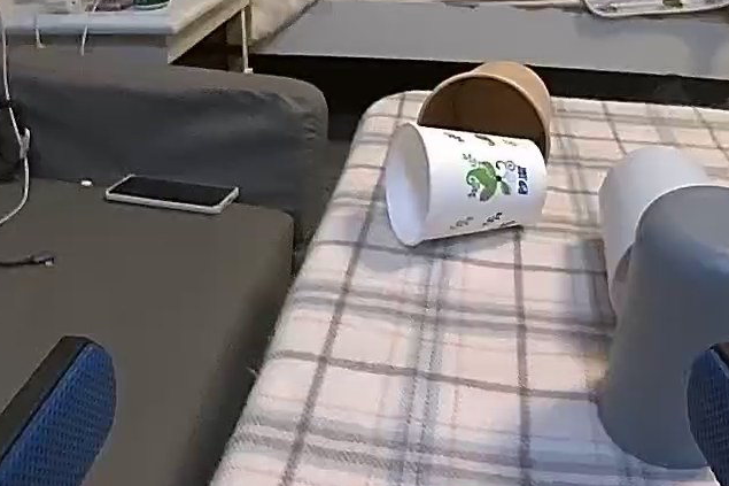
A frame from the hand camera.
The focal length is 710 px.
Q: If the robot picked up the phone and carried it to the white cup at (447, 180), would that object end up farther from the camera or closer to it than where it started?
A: closer
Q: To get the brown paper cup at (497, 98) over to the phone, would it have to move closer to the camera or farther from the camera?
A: farther
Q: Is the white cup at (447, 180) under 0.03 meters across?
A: no
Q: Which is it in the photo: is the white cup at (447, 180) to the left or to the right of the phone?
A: right
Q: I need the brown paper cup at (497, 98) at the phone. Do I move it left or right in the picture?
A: left
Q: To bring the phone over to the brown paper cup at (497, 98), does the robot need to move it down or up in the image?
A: up
